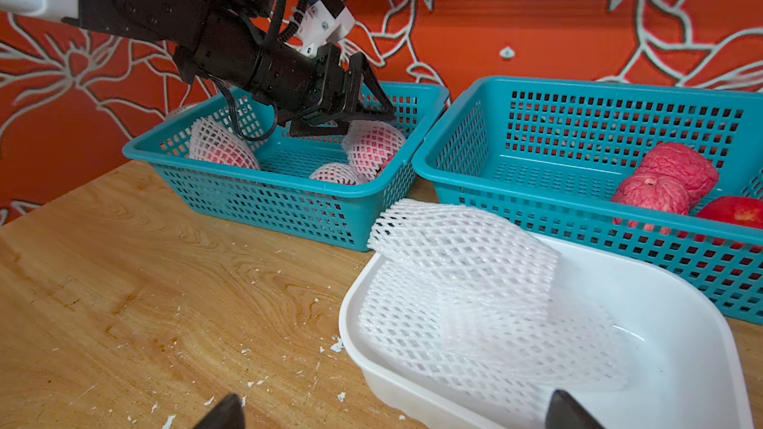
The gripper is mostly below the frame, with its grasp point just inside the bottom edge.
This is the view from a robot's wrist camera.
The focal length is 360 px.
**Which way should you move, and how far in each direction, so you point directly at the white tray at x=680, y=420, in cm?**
Approximately 18.8cm right and 13.8cm down.

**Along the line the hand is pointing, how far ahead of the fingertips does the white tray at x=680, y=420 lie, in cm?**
9.3cm more.

